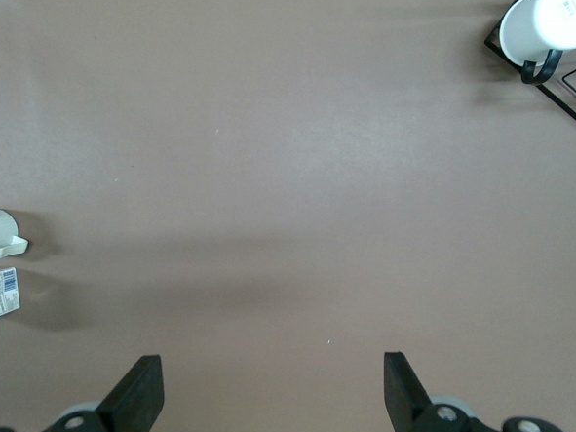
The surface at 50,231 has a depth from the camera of 64.1 cm.
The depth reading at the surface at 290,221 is 62.5 cm.
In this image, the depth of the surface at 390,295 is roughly 63.1 cm.
